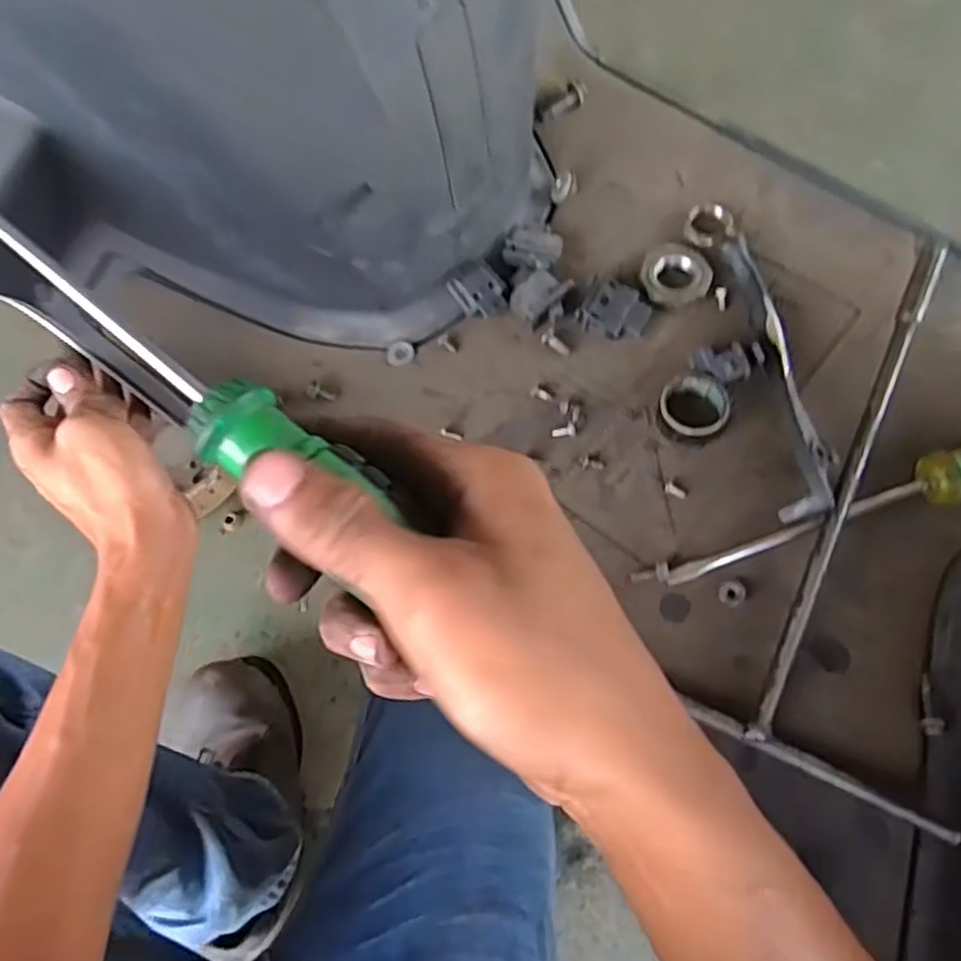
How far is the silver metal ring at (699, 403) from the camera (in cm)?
42.1
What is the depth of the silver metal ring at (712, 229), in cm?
47.9
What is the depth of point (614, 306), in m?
0.447
